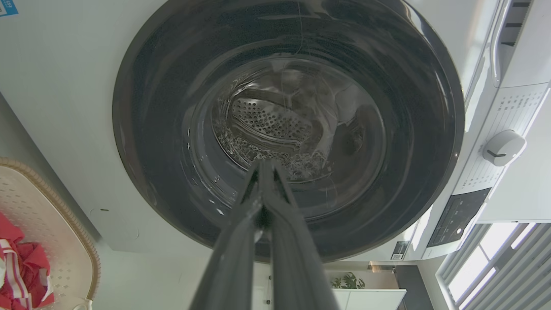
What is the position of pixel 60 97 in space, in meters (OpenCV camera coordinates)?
(-0.323, -0.087, 0.347)

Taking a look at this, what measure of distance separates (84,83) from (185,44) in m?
0.17

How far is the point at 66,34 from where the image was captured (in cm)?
30.2

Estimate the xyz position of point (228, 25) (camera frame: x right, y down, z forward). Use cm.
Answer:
(-5.4, -14.8, 28.0)

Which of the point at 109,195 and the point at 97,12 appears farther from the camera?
the point at 109,195

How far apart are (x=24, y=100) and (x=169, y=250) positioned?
386mm

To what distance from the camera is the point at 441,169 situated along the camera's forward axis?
0.34m

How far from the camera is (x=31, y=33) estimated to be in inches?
11.82

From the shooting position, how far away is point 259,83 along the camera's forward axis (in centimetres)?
35.2

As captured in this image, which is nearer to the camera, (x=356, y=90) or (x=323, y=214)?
(x=356, y=90)

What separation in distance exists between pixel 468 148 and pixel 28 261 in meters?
0.73

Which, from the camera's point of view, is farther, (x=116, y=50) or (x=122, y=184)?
(x=122, y=184)

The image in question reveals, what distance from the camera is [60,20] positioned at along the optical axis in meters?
0.29

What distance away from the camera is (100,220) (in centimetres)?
49.8

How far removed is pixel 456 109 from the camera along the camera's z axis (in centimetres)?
31.9

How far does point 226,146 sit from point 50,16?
11.46 inches

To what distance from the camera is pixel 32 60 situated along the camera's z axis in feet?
1.05

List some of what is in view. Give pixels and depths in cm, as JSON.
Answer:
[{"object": "basket", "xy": [71, 249], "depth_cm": 38.8}]
